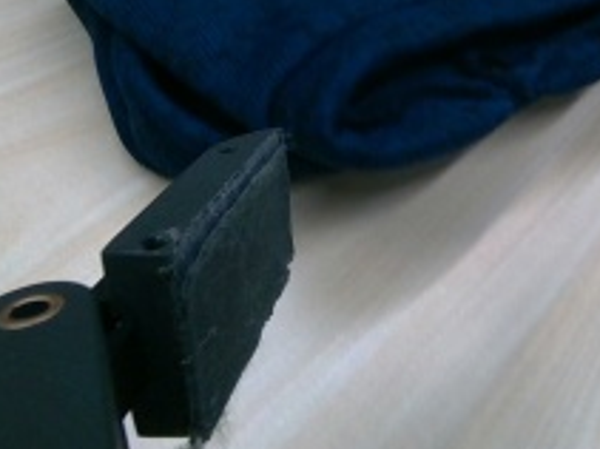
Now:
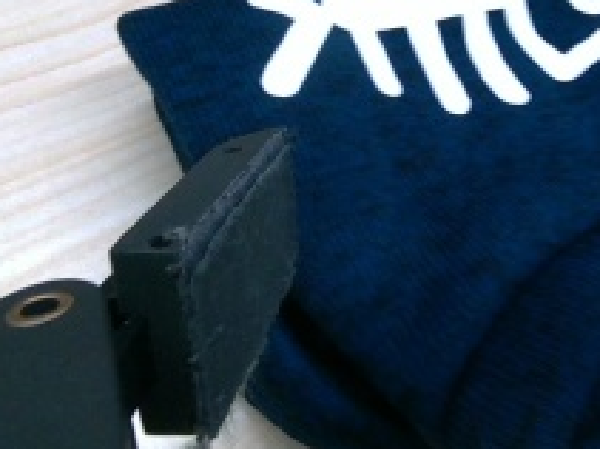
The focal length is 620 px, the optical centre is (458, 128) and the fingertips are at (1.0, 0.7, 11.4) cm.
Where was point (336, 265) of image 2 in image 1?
[189, 35]
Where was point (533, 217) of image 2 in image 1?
[342, 3]
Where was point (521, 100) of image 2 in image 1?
out of view
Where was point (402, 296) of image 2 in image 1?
[238, 50]
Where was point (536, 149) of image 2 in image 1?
out of view
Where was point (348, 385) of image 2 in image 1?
[205, 115]
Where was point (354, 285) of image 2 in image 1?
[201, 44]
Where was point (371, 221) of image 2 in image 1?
[218, 14]
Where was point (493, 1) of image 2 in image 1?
out of view
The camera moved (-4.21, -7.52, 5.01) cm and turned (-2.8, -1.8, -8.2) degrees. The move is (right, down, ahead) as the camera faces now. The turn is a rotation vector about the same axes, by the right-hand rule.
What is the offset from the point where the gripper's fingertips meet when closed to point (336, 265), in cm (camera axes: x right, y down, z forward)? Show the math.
Same point in image 1: (189, 35)
Lens distortion: small
With the camera's turn undone = (189, 35) rotated by (2.8, 1.8, 8.2) degrees = (227, -31)
Shift in y = -31 - 265 = -296 px
Pixels from centre = -31 - 128 = -159 px
Depth = (focal length · move down - pixels from centre · move ahead) / shift = (620 · (-7.52) - (-159) · 5.01) / (-296) = (-4662.4 - (-796.59)) / (-296) = -3865.81 / (-296) = 13.1 cm
Right of the camera = (x - centre x) · depth / focal length = (336 - 458) · 13.1 / 620 = -2.6 cm
Down from the camera = (y - centre y) · depth / focal length = (265 - 128) · 13.1 / 620 = 2.9 cm
From the fingertips = (right, down, depth) - fingertips = (-2.6, 2.9, 13.1) - (1.0, 0.7, 11.4) = (-3.6, 2.2, 1.7) cm
Between the fingers? no
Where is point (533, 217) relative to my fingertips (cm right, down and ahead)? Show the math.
Same point in image 1: (342, 3)
Lens distortion: small
With the camera's turn undone = (342, 3) rotated by (2.8, 1.8, 8.2) degrees = (382, -42)
Shift in y = -42 - 217 = -259 px
Pixels from centre = -42 - 128 = -170 px
Depth = (focal length · move down - pixels from centre · move ahead) / shift = (620 · (-7.52) - (-170) · 5.01) / (-259) = (-4662.4 - (-851.7)) / (-259) = -3810.7 / (-259) = 14.7 cm
Right of the camera = (x - centre x) · depth / focal length = (533 - 458) · 14.7 / 620 = 1.8 cm
Down from the camera = (y - centre y) · depth / focal length = (217 - 128) · 14.7 / 620 = 2.1 cm
From the fingertips = (right, down, depth) - fingertips = (1.8, 2.1, 14.7) - (1.0, 0.7, 11.4) = (0.8, 1.4, 3.3) cm
Between the fingers? no
